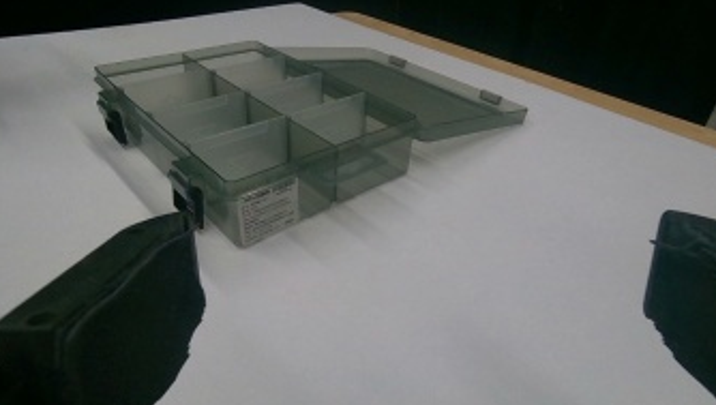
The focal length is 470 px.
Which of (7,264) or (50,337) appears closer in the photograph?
(50,337)

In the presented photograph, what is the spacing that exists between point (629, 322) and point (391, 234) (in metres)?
0.124

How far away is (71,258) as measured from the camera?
0.234m

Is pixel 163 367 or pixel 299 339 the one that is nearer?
pixel 163 367

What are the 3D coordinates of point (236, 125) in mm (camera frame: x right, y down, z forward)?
(-81, -52, 317)

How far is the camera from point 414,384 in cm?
18.3

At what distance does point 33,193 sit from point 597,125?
0.420 m

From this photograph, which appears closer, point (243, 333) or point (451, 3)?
point (243, 333)

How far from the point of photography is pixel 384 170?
0.289 metres

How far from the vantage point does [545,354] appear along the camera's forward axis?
0.644 feet

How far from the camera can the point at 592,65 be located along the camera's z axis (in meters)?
1.414

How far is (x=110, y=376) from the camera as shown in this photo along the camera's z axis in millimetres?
65

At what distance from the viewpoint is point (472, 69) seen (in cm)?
50.2

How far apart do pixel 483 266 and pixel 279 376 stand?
0.116 m

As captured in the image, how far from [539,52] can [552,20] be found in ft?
0.331

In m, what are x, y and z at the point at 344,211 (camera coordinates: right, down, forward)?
(-0.008, 0.005, 0.275)

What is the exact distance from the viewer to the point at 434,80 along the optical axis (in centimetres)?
44.4

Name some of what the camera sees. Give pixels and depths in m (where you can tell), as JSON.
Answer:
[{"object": "box", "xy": [247, 127]}, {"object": "white label", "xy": [266, 204], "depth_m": 0.237}]
